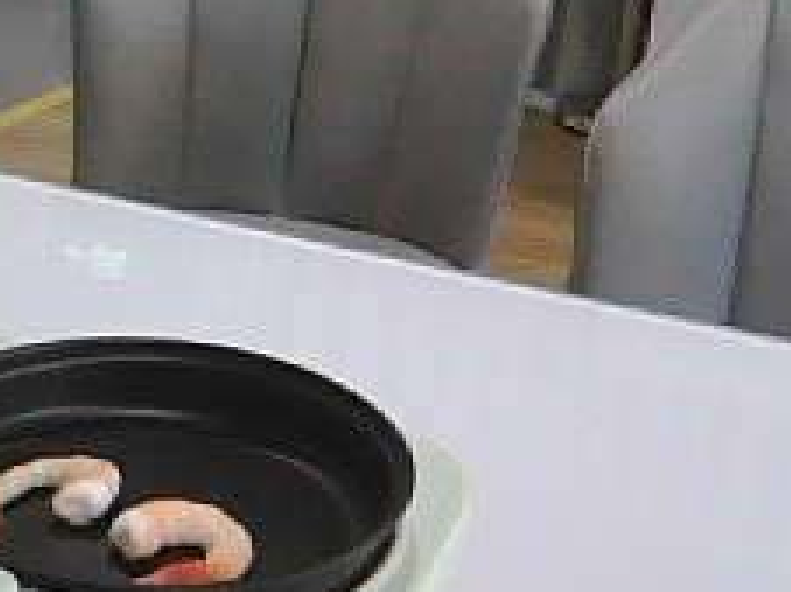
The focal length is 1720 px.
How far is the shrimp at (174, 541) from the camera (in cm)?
50.2
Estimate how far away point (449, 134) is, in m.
1.778
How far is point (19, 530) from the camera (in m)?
0.514
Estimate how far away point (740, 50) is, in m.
1.313
